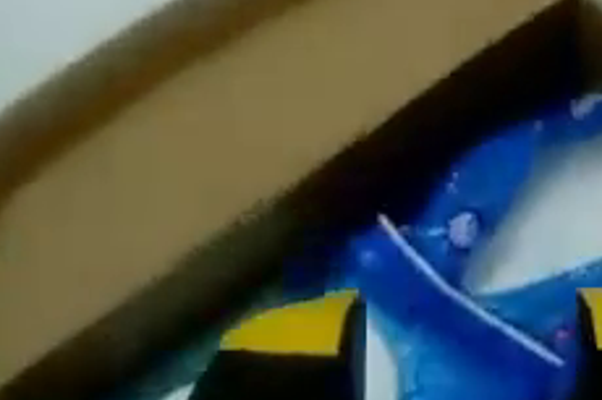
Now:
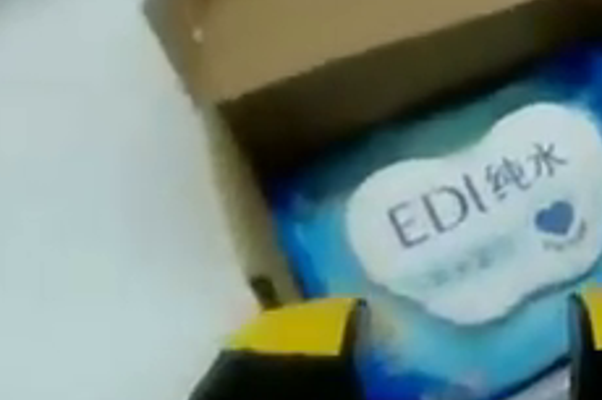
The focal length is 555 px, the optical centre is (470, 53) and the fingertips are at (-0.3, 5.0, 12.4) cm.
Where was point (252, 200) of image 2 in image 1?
out of view
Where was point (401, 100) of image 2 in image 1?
[177, 315]
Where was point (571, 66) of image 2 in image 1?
[327, 257]
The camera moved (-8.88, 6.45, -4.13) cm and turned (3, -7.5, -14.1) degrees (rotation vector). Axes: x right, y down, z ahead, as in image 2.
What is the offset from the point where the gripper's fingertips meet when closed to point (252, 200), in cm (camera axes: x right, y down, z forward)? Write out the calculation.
Match in image 1: out of view, so can't triangulate
Depth: about 17.1 cm
Right of the camera: about -7.3 cm
Down from the camera: about 4.9 cm
From the fingertips = (right, down, depth) - fingertips = (-7.3, 4.9, 17.1) - (-0.3, 5.0, 12.4) = (-7.0, -0.1, 4.7) cm
If I closed now, would that point be between the fingertips? no
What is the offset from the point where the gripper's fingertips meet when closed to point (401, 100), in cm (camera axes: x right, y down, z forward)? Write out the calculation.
Match in image 1: (177, 315)
Lens distortion: too large to triangulate
Depth: about 21.3 cm
Right of the camera = (x - centre x) * depth / focal length = (401 - 470) * 21.3 / 555 = -2.6 cm
Down from the camera = (y - centre y) * depth / focal length = (100 - 53) * 21.3 / 555 = 1.8 cm
From the fingertips = (right, down, depth) - fingertips = (-2.6, 1.8, 21.3) - (-0.3, 5.0, 12.4) = (-2.3, -3.2, 8.9) cm
If I closed now, would that point be between the fingertips? no
